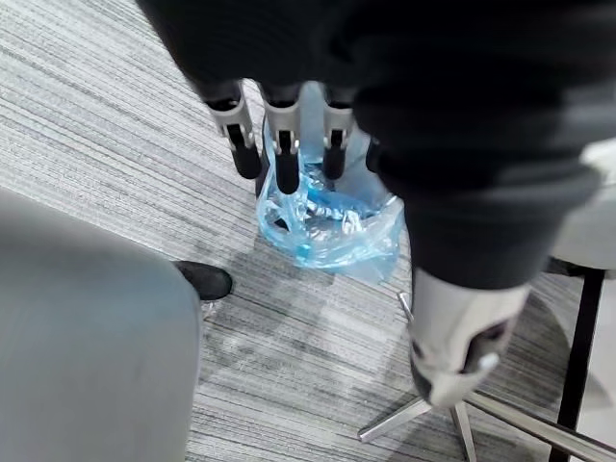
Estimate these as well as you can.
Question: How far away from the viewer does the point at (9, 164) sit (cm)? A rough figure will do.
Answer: 45

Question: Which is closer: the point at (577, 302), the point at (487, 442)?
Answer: point at (487, 442)

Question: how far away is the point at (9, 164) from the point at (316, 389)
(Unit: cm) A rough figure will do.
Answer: 66

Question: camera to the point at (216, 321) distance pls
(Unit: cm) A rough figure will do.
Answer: 53

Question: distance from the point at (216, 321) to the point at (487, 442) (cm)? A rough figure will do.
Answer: 72

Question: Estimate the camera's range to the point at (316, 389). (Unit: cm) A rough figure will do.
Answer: 59

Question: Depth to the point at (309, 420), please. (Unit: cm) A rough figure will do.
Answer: 58

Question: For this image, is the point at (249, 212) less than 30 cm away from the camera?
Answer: No.

